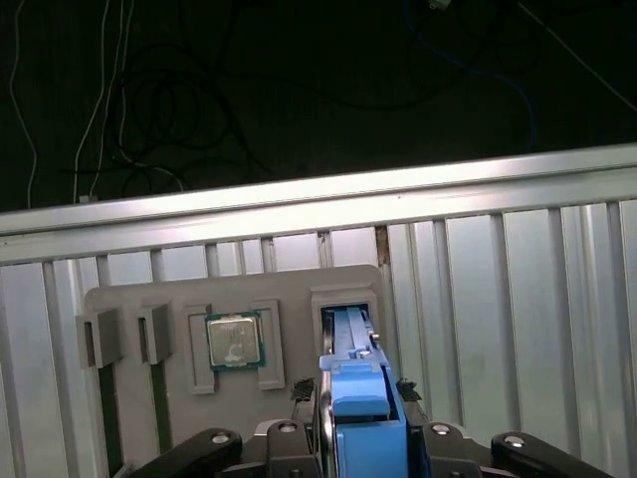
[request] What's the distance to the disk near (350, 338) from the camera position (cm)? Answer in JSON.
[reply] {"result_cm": 17.4}
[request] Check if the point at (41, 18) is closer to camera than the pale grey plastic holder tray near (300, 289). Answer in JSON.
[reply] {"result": false}
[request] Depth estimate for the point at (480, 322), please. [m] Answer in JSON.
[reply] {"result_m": 0.273}
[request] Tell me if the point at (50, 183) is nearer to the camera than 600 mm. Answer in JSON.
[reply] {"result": false}
